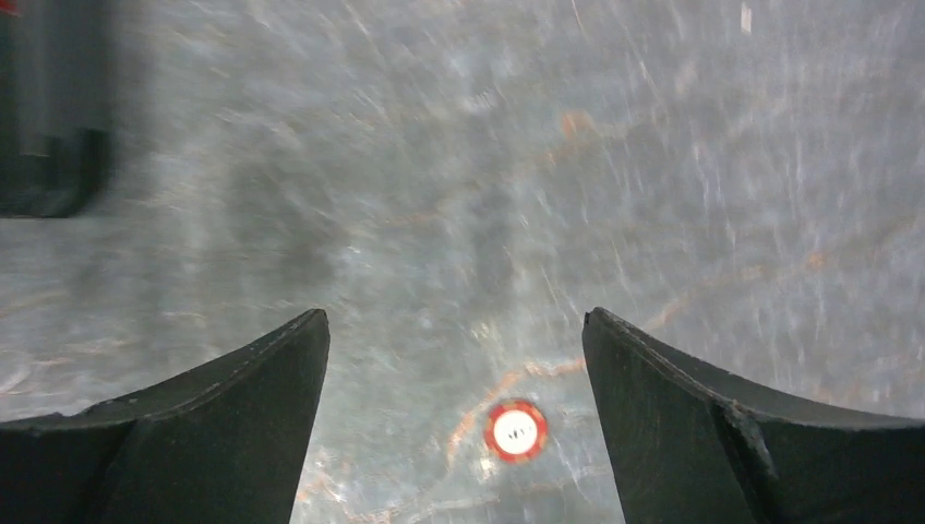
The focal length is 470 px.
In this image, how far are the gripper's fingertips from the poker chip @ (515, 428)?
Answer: 6.8 in.
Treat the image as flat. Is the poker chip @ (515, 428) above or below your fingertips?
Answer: Below.
